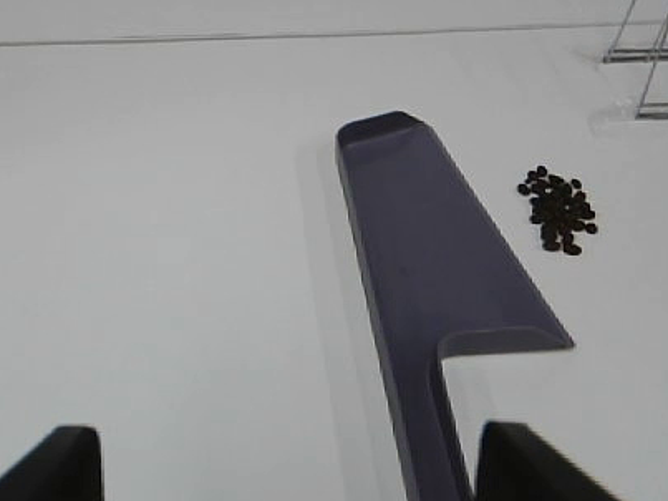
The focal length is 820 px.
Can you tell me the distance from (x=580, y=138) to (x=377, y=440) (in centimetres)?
31.5

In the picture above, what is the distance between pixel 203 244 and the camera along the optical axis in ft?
1.759

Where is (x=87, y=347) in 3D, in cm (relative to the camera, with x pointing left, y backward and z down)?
(14.5, -47.1, 5.7)

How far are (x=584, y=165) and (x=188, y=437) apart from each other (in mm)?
356

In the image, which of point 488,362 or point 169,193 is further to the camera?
point 169,193

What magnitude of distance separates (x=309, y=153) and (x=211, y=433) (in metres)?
0.246

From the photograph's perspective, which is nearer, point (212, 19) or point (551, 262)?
point (551, 262)

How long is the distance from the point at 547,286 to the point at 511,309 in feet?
0.119

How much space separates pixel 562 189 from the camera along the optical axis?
589 mm

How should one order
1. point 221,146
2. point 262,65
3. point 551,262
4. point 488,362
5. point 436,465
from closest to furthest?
1. point 436,465
2. point 488,362
3. point 551,262
4. point 221,146
5. point 262,65

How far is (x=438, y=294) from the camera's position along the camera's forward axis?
513 mm

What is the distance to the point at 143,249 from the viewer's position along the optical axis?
0.529m

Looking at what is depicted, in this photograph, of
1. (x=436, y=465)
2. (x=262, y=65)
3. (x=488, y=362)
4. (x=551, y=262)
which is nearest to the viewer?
(x=436, y=465)

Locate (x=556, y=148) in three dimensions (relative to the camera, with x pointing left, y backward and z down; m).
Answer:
(-0.165, -0.626, -0.076)

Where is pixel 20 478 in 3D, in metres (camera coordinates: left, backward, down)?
(0.037, -0.096, 0.027)

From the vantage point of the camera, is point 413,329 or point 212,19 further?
point 212,19

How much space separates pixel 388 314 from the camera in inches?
19.63

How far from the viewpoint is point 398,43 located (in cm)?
71.8

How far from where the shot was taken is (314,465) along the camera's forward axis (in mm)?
428

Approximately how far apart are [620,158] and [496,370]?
230mm

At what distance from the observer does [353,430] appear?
445 millimetres

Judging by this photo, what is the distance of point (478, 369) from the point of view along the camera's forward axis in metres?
0.480

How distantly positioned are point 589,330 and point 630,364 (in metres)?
0.030
